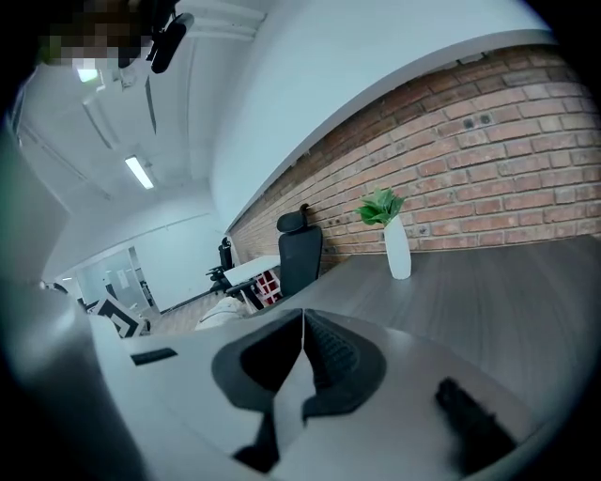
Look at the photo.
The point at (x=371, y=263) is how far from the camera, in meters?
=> approximately 0.617 m
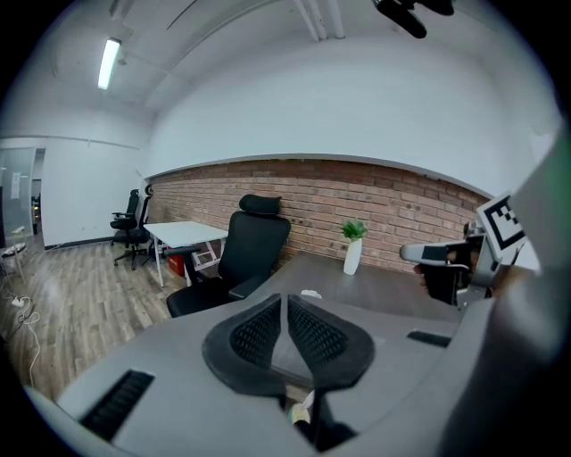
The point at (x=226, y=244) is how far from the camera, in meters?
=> approximately 1.003 m
